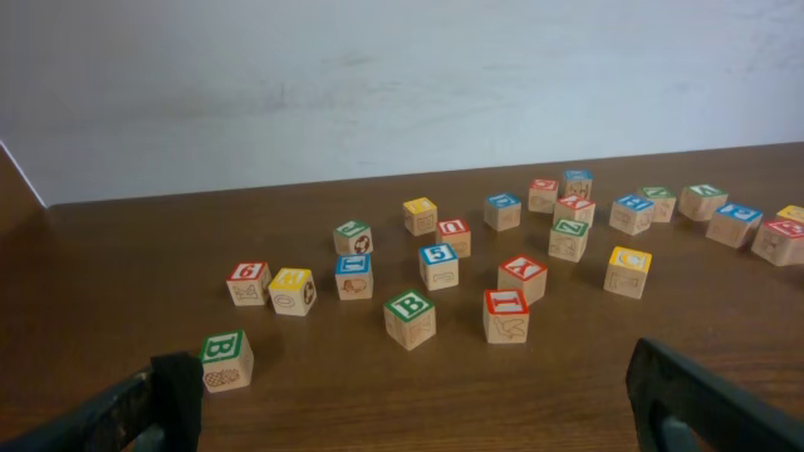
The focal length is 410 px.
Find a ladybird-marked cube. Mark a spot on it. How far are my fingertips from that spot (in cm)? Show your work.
Where the fingertips would meet: at (398, 371), depth ≈ 9.5 cm
Ladybird-marked cube: at (228, 357), depth ≈ 29.1 cm
Ahead = object depth - fingertip depth = 29.1 - 9.5 = 19.6 cm
Right of the fingertips ≈ -12.4 cm
Down from the fingertips ≈ 5.9 cm
Total distance = sqrt(ahead^2 + right^2 + down^2) = sqrt(19.6^2 + (-12.4)^2 + 5.9^2) = 23.9 cm
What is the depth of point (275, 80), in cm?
55.7
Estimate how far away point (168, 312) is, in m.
0.390
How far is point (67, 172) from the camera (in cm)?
62.0
